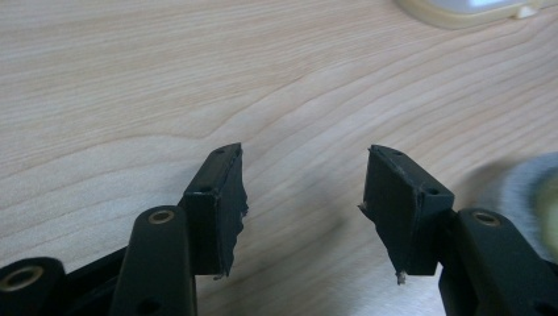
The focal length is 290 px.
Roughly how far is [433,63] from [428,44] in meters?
0.017

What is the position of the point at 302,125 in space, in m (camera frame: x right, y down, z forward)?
(0.011, -0.015, 0.133)

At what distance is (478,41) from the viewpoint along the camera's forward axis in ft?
0.593

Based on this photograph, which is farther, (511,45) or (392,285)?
(511,45)

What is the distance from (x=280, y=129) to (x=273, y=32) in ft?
0.214

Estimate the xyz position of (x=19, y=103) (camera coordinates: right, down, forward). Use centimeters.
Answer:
(-11.0, -2.3, 12.0)

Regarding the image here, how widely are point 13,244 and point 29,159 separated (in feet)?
0.106

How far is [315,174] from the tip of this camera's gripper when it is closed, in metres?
0.010

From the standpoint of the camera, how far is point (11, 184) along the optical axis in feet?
0.342

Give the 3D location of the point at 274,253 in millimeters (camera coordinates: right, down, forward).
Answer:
(-2, 35, 105)

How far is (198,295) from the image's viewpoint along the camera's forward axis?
0.096m

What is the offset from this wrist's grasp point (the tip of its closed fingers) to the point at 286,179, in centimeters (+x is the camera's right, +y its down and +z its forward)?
(-0.7, 0.1, 0.6)

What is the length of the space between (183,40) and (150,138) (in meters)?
0.061

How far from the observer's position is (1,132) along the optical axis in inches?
4.45

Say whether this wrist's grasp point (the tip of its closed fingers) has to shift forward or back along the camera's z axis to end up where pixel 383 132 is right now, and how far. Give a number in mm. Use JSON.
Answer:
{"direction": "forward", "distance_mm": 24}

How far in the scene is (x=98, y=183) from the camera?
4.28 inches

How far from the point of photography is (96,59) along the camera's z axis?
136 millimetres

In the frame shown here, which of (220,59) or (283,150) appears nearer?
(283,150)

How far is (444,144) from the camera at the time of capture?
139 millimetres

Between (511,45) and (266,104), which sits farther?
(511,45)

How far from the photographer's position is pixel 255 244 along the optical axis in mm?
106

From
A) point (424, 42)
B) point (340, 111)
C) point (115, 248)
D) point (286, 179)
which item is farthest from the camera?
point (424, 42)

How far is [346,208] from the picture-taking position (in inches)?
4.60

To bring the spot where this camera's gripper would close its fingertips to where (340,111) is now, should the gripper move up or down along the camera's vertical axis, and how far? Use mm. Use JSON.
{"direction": "up", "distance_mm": 30}

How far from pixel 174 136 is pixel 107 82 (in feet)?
0.143

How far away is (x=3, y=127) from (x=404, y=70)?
0.625 ft

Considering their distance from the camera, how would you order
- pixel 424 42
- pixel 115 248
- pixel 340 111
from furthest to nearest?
pixel 424 42, pixel 340 111, pixel 115 248
